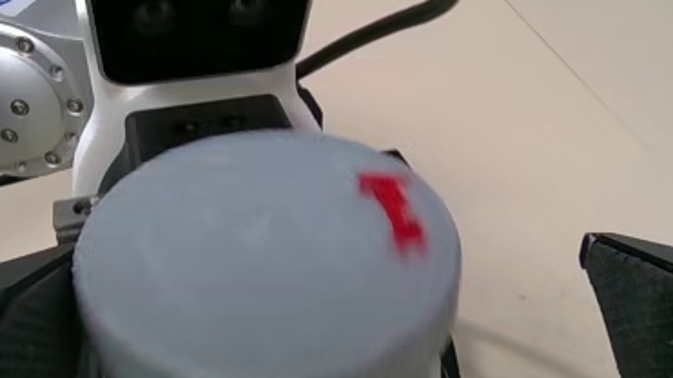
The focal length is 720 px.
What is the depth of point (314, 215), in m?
0.090
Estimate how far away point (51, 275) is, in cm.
8.5
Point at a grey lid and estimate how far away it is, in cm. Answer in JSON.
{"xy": [253, 289], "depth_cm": 8.1}
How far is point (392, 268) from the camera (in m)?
0.083
